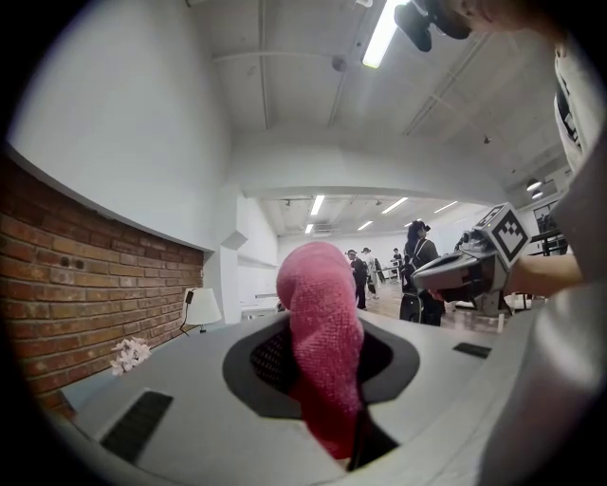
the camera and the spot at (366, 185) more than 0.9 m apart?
yes

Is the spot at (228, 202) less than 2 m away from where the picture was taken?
yes

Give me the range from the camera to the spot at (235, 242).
1.44 m

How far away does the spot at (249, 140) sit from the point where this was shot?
1.60 m

